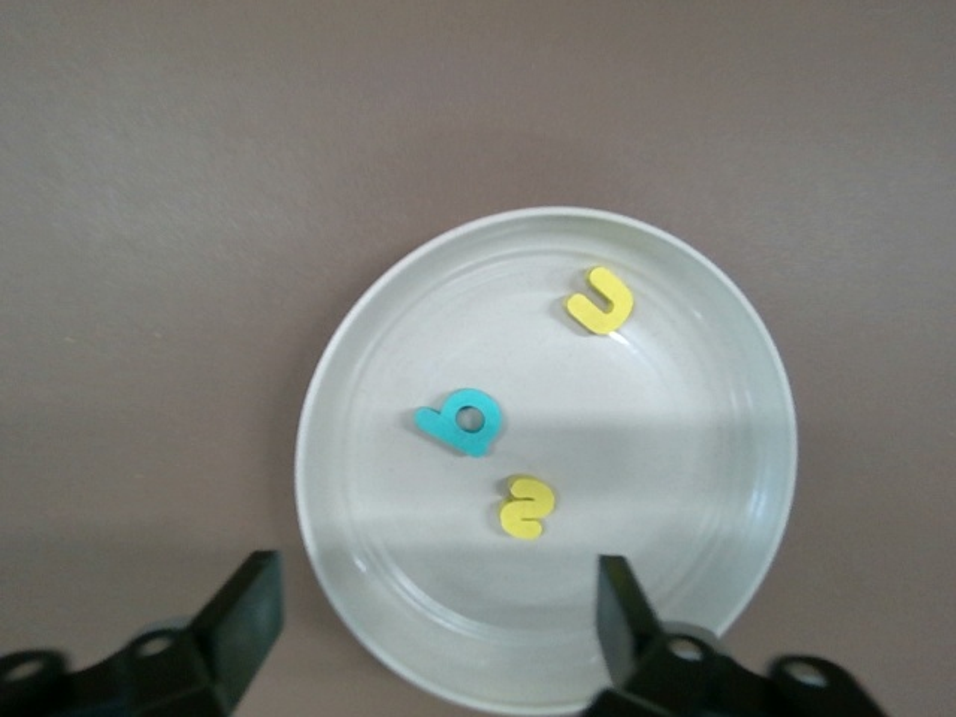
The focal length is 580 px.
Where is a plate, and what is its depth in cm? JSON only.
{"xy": [655, 424], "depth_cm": 24.6}
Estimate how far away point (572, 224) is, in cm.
21.9
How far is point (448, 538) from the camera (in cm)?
23.7
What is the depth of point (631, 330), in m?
0.240
